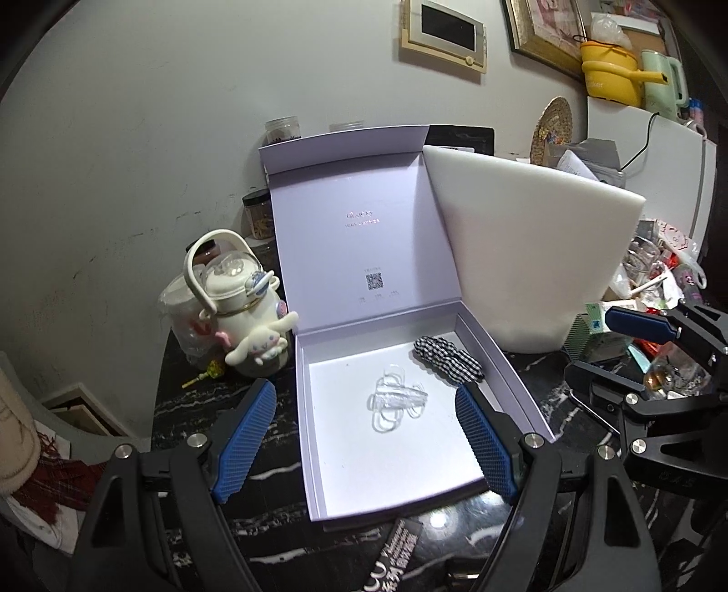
The camera's distance to the point at (473, 401) comes out to 97 mm.
From the point at (380, 177) to the point at (481, 228) it is 153 mm.
The point at (473, 401) and the point at (138, 263) are 612 mm apart.
Seen from the camera, the point at (380, 177) lies at a depth of 352 mm.
Measured point to point, the point at (560, 302) and the point at (373, 92) are 491 mm apart.
